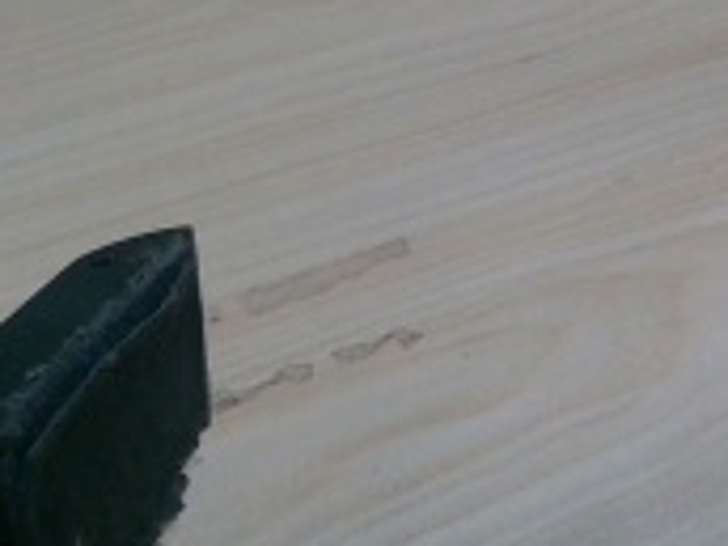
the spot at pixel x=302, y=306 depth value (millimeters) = 209
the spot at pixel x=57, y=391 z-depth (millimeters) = 73
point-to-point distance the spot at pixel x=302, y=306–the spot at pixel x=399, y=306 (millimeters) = 22
